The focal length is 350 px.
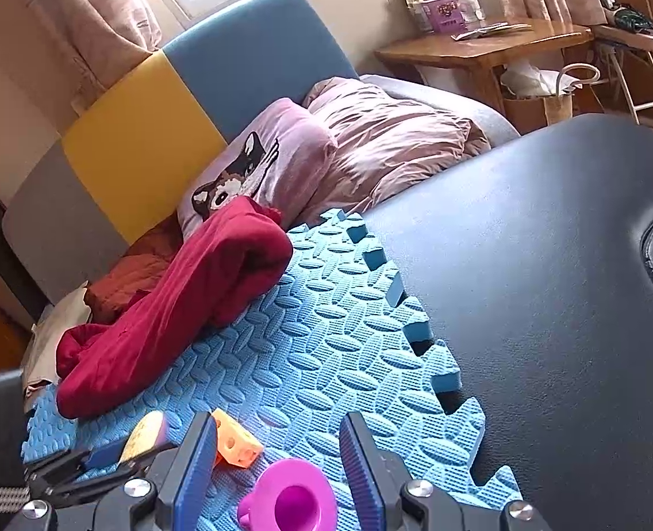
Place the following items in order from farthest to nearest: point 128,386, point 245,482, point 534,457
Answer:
1. point 128,386
2. point 245,482
3. point 534,457

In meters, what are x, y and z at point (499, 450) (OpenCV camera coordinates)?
(0.098, 0.094, 0.157)

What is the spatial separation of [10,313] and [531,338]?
1778 millimetres

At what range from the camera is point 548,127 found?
1.276ft

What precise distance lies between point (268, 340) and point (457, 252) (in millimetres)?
175

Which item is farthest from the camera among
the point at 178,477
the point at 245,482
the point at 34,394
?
the point at 34,394

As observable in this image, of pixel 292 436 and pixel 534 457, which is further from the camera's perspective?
pixel 292 436

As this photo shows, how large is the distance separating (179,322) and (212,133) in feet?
2.140

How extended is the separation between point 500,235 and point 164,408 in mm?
334

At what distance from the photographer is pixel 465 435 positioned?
16.7cm

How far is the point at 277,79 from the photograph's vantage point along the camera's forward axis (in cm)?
77.8

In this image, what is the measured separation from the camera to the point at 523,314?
8.54 inches

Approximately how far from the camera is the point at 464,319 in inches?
9.22

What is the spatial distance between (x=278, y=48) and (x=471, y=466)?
0.898m

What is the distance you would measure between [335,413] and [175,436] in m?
0.140

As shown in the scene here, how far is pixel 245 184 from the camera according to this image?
0.618 m

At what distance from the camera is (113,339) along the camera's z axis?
347 mm

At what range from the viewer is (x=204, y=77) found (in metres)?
0.747

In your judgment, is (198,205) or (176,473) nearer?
(176,473)

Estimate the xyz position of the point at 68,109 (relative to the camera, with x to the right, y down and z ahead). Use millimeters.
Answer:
(-786, -553, 832)

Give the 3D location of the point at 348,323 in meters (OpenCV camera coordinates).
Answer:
(0.017, 0.043, 0.262)

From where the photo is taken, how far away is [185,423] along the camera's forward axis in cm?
24.9
